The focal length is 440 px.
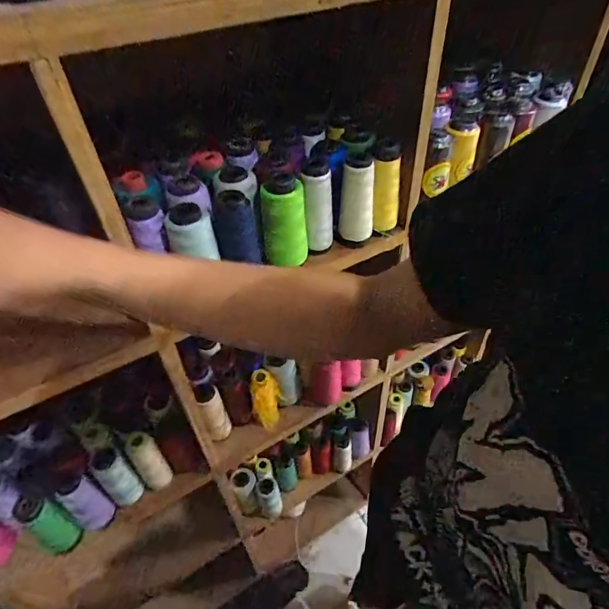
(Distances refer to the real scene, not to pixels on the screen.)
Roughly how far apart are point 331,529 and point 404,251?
37.63 inches

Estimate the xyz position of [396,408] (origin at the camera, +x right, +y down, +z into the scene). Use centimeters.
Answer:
(20.9, 23.4, 99.7)

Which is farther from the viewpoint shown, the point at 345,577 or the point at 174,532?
the point at 345,577

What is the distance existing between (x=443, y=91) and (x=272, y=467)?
29.34 inches

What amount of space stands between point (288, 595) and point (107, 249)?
1.164 m

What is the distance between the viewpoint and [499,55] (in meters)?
0.603

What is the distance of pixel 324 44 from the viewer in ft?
1.389

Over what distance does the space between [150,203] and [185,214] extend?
51 millimetres

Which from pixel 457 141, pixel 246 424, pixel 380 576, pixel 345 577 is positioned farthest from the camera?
pixel 345 577

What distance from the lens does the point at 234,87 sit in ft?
1.677

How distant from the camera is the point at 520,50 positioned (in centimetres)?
61.0

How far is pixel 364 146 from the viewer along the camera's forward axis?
1.681ft

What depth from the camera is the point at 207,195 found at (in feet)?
1.537

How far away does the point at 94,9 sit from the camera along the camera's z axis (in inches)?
11.22

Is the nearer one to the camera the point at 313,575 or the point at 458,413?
the point at 458,413

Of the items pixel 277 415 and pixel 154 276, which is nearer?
pixel 154 276

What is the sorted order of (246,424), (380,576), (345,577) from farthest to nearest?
(345,577), (380,576), (246,424)

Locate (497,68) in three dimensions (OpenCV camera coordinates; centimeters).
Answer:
(28.3, -34.4, 63.8)

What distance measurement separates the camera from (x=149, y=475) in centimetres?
65.5

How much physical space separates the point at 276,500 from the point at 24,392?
61.7 centimetres

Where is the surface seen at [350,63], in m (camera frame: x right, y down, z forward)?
(0.047, -0.247, 0.454)

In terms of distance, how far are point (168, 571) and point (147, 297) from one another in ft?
2.964

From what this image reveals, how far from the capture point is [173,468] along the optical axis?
68.2cm
